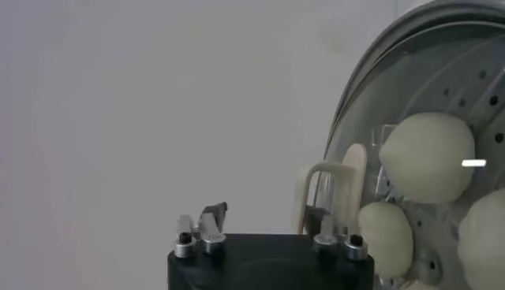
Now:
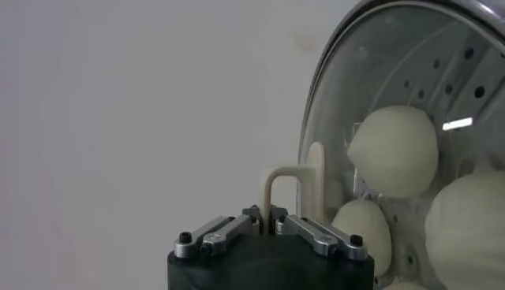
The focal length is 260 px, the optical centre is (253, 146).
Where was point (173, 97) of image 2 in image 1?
[199, 85]
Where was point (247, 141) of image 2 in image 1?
[268, 134]
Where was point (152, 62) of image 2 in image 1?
[181, 49]
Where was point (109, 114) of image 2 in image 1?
[136, 97]
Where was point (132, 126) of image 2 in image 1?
[158, 111]
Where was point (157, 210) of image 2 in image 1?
[175, 193]
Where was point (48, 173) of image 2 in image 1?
[75, 149]
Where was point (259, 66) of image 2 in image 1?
[285, 61]
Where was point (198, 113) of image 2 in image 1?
[222, 102]
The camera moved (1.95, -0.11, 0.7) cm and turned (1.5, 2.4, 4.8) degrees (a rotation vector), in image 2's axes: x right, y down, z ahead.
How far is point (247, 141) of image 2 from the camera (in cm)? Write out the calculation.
Same point in image 1: (268, 134)
Lens distortion: small
Corrected for the turn = (268, 134) rotated by (-1.5, -2.4, -4.8) degrees = (256, 140)
Parallax in x = 256 − 247 = 9 px, too small to triangulate
Depth by eye ≈ 53.3 cm
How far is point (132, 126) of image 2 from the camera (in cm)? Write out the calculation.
Same point in image 1: (158, 111)
Lens distortion: small
Corrected for the turn = (158, 111) rotated by (-1.5, -2.4, -4.8) degrees = (143, 126)
Parallax in x = 143 − 132 = 11 px
Pixels from centre = 143 − 253 = -110 px
Depth = (focal length × move right − pixels from centre × move ahead) ÷ parallax = (260 × 1.95 − (-110) × 0.7) ÷ 11 = (507 − (-77)) ÷ 11 = 584 ÷ 11 = 53.1 cm
